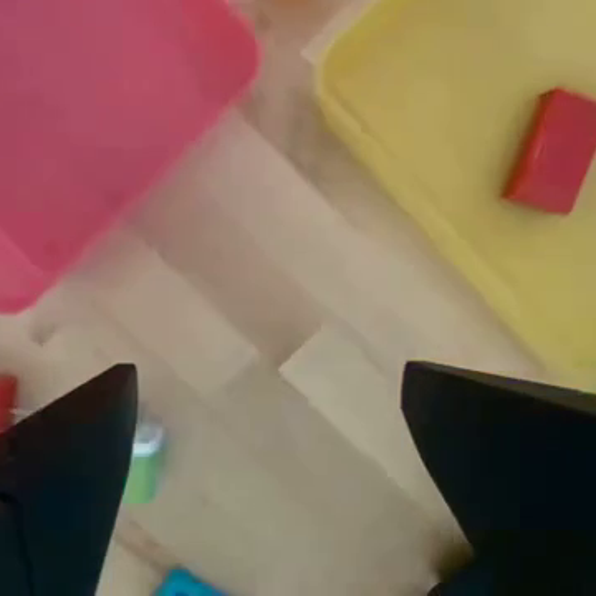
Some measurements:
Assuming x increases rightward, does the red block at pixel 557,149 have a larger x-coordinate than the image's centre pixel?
yes
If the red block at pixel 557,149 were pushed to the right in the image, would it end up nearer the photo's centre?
no
